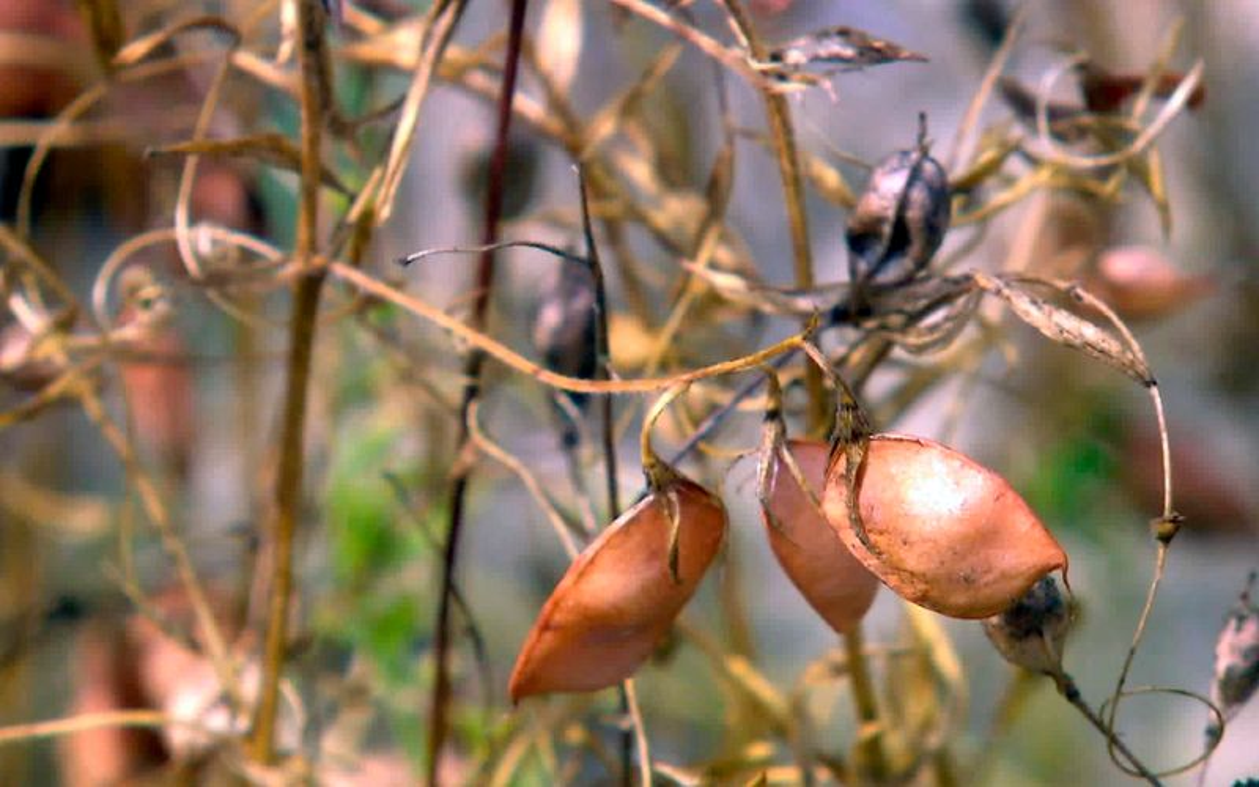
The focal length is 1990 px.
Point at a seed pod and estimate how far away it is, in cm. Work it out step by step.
Pixel: (940, 526)
Opposite edges: (830, 469), (1041, 576)
Apparent size = sqrt((1041 - 830)**2 + (576 - 469)**2) = 237 px
Physical size ~ 1.1 cm
Distance = focal length * physical size / apparent size = 1990 * 1.1 / 237 = 9.2 cm
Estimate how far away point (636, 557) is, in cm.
10.2
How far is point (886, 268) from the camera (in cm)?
11.7
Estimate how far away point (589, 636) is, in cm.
10.4
